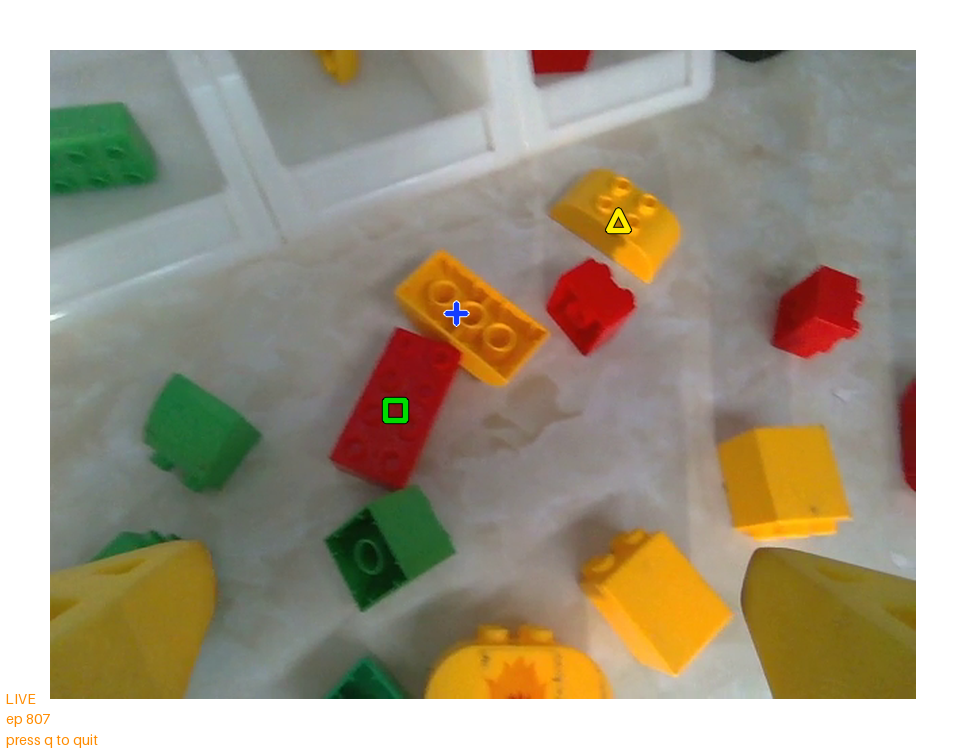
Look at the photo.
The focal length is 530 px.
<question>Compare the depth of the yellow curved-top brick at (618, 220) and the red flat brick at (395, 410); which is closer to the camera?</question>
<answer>the red flat brick</answer>
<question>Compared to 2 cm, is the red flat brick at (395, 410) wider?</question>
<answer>yes</answer>
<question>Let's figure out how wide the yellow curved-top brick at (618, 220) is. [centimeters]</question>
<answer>3.5 cm</answer>
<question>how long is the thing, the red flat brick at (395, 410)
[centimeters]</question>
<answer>6.4 cm</answer>
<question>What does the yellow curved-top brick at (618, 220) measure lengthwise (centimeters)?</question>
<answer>6.0 cm</answer>
